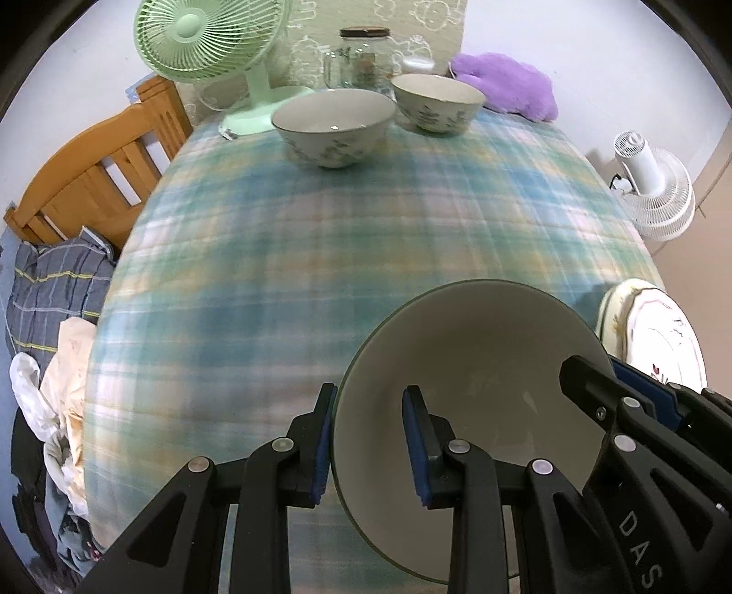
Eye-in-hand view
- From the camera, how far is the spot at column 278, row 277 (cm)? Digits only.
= 21
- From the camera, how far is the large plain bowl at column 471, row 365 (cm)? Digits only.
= 12
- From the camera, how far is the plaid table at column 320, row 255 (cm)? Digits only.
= 22
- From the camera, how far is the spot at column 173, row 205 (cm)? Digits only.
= 25
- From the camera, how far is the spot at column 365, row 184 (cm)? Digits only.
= 25
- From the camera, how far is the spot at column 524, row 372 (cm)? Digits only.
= 12
